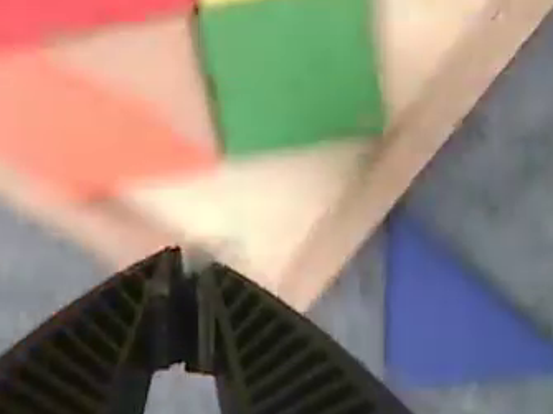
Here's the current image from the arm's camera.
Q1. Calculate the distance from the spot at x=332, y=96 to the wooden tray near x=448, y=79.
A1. Roughly 2.6 centimeters.

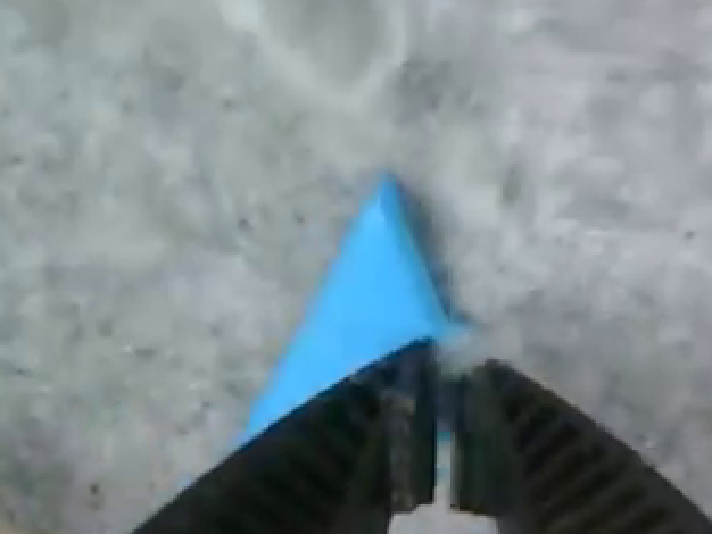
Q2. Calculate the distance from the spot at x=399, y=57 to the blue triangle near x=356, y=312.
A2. Roughly 3.3 centimeters.

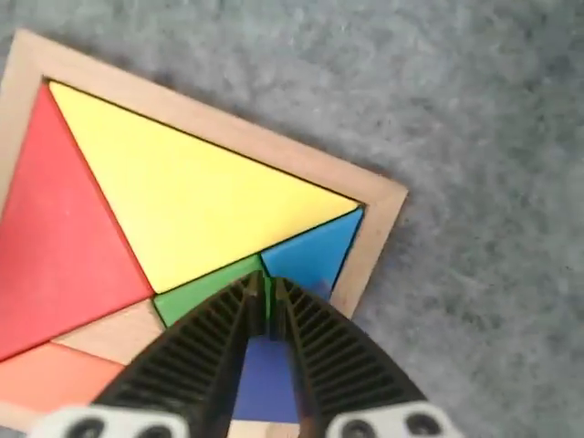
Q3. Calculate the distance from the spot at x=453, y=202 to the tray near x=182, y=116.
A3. Roughly 9.4 centimeters.

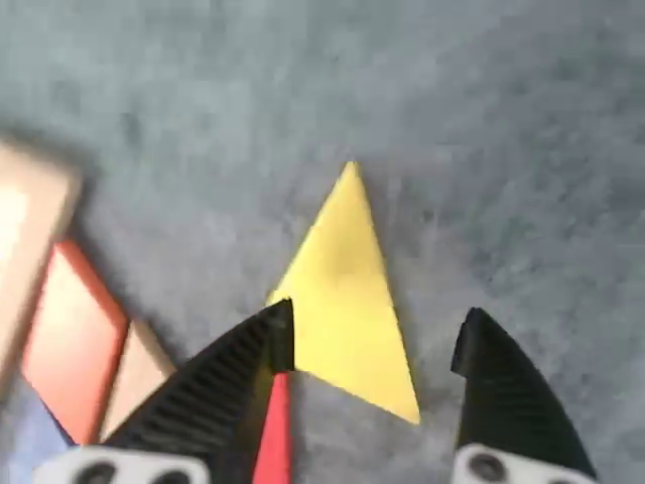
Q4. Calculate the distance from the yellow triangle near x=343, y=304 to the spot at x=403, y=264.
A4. Roughly 2.5 centimeters.

